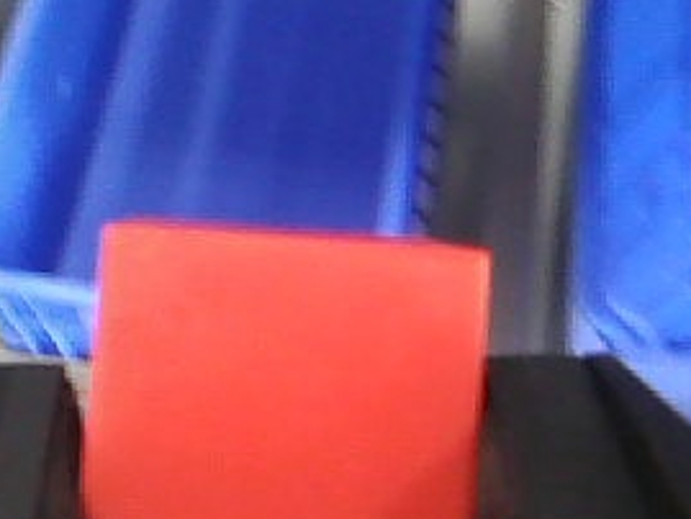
does the camera sit more than 70 cm from the spot at (294, 80)
Answer yes or no. yes
So how far away from us is the spot at (664, 122) in this picture (centimetres)? The spot at (664, 122) sits about 77.4 cm away.
Could you work out the distance between the spot at (294, 80) and the spot at (664, 122) (centimetres)? Looks like 41.4 cm.
